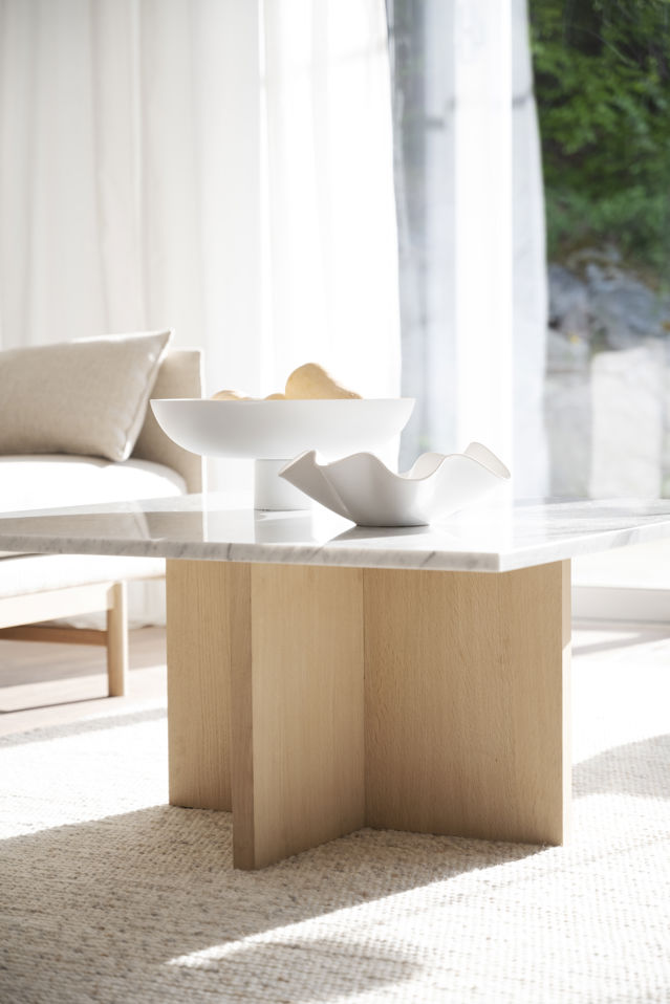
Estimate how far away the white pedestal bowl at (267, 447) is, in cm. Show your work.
Endpoints: (152, 411), (412, 411)
Real size ~ 35.5 cm
Apparent size = 412 - 152 = 260 px
Focal length ~ 1950 px
Depth = focal length * real size / apparent size = 1950 * 35.5 / 260 = 266.2 cm
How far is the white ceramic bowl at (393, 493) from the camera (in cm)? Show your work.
Endpoints: (293, 486), (510, 474)
Real size ~ 26.0 cm
Apparent size = sqrt((510 - 293)**2 + (486 - 474)**2) = 217 px
Depth = focal length * real size / apparent size = 1950 * 26.0 / 217 = 233.6 cm
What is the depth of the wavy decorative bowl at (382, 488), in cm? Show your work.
Endpoints: (289, 483), (508, 471)
Real size ~ 26.3 cm
Apparent size = sqrt((508 - 289)**2 + (483 - 471)**2) = 219 px
Depth = focal length * real size / apparent size = 1950 * 26.3 / 219 = 234.2 cm
